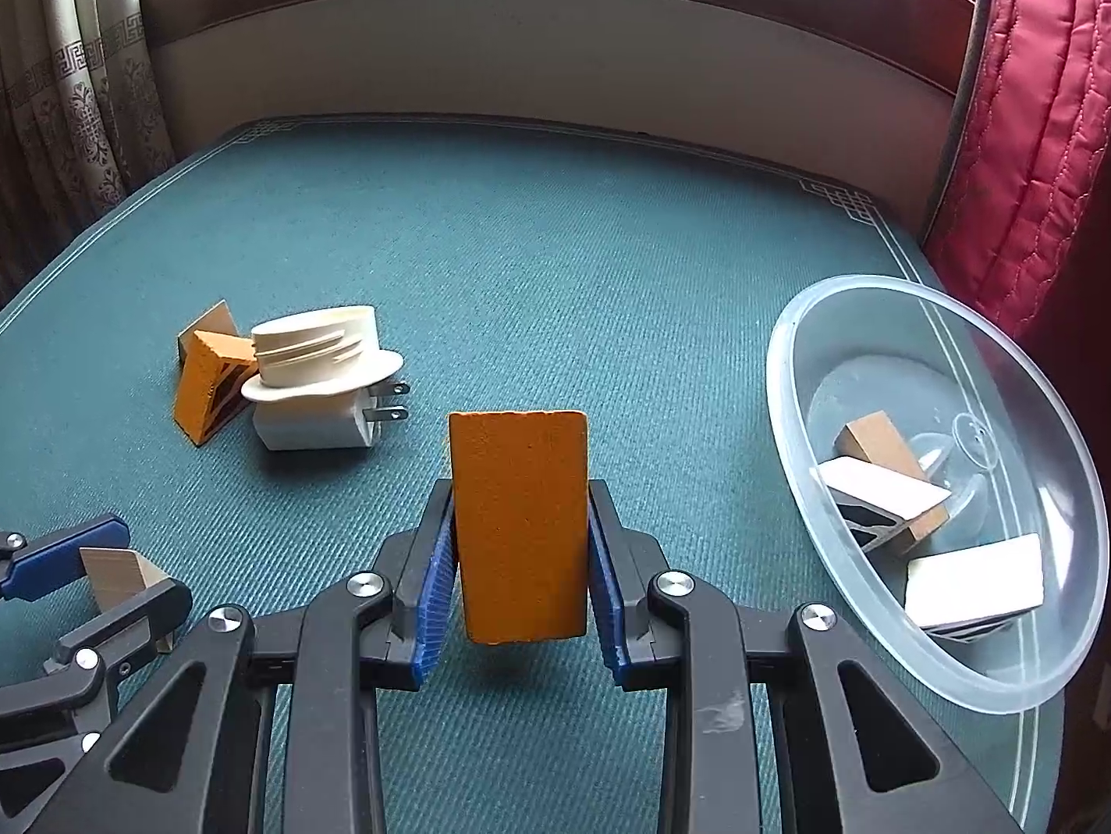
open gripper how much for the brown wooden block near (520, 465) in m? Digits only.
0.029
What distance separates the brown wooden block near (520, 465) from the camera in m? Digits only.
0.101
